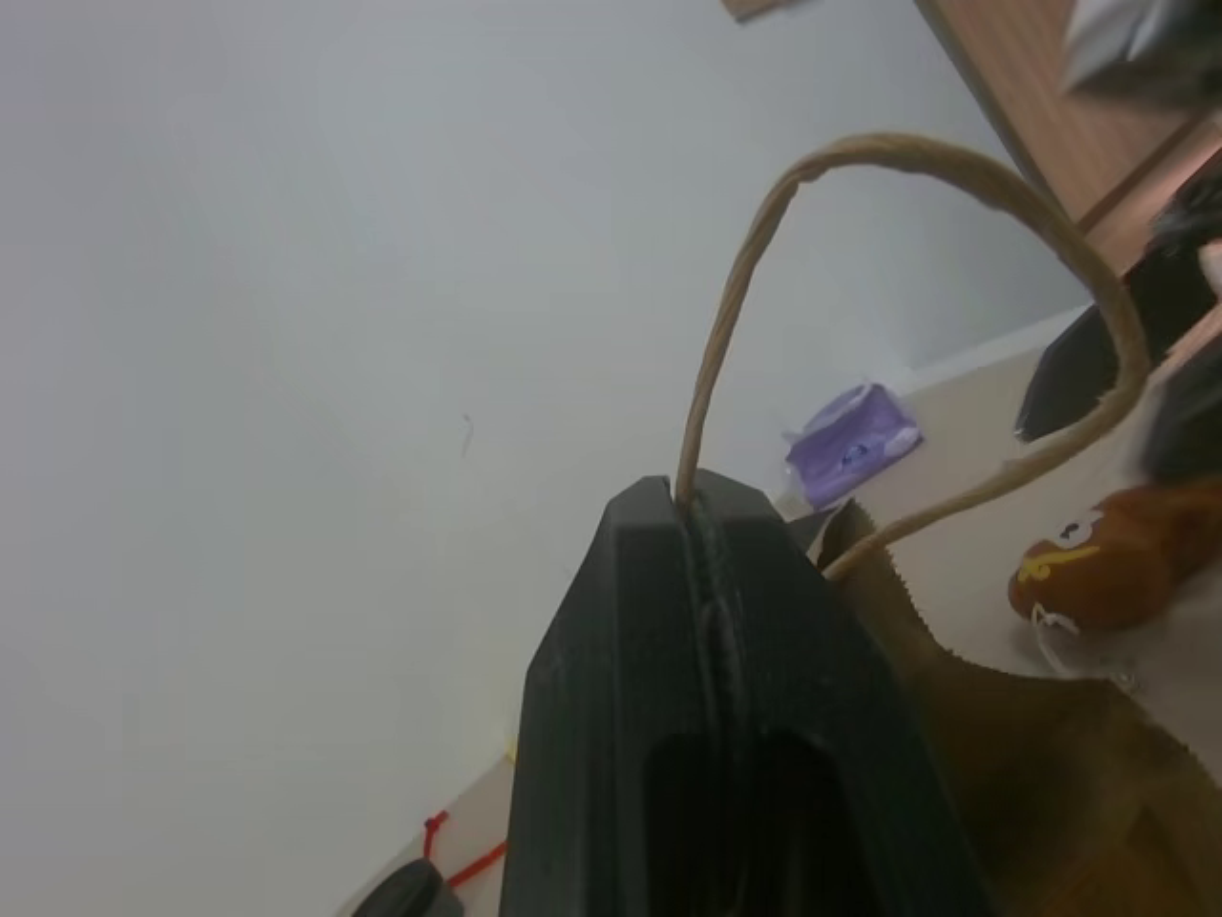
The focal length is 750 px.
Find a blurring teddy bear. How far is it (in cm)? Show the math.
Location: (1110, 572)
Opposite edges: (1093, 508), (1161, 612)
Size in pixels = √((1161 − 1093)² + (612 − 508)²) = 124 px
Actual size ≈ 4.9 cm
Depth = focal length × actual size / size in pixels = 750 × 4.9 / 124 = 29.6 cm
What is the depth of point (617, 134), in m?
0.833
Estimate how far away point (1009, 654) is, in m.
0.336
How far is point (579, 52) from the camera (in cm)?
83.3
